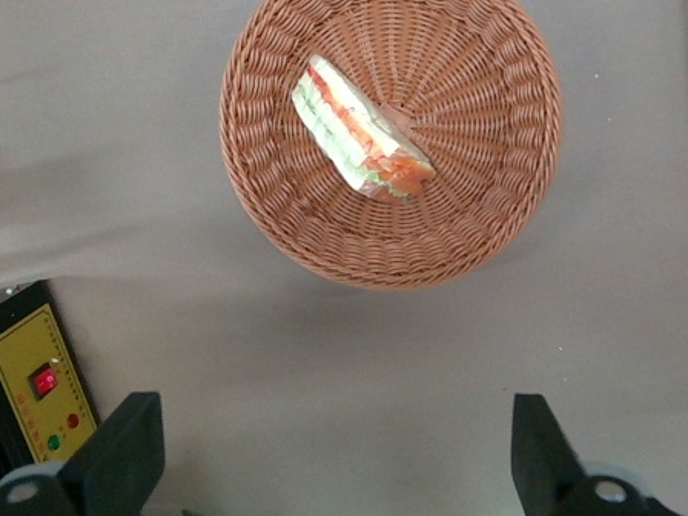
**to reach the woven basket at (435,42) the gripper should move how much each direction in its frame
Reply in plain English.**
Measured from the fingertips in the gripper frame, the woven basket lies 5.8 centimeters right, 14.1 centimeters up and 40.1 centimeters forward.

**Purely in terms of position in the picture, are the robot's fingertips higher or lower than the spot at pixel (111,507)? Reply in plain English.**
In the picture, the robot's fingertips appear higher than the spot at pixel (111,507).

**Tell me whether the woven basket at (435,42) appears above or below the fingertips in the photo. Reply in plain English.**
In the photo, the woven basket at (435,42) is above the fingertips.

